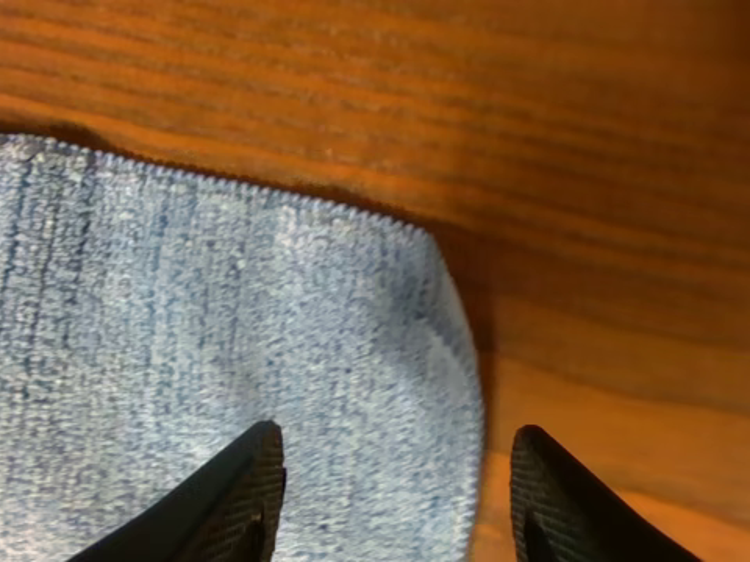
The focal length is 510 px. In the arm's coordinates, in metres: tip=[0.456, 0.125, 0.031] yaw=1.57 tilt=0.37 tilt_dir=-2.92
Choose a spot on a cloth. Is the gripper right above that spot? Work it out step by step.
Cloth: pixel (152, 305)
Spot straight below the gripper: (408, 400)
Gap right in the picture ≈ -0.069 m
Gap up in the picture ≈ 0.024 m
Picture right, in the arm's axes = (cos(yaw), sin(yaw)) = (cos(1.57), sin(1.57)) = (0.001, 1.000)
Picture up, in the arm's axes = (-sin(yaw), cos(yaw)) = (-1.000, 0.001)
Move = gap right × picture right + gap up × picture up = -0.069 × (0.001, 1.000) + 0.024 × (-1.000, 0.001) = (-0.024, -0.069) m
New position = tip + move = (0.456, 0.125) + (-0.024, -0.069) = (0.432, 0.056) m
Length of the move = √((-0.024)² + (-0.069)²) = 0.073 m
Lined up (within 0.02 m)? 0.073 ≥ 0.02, so no
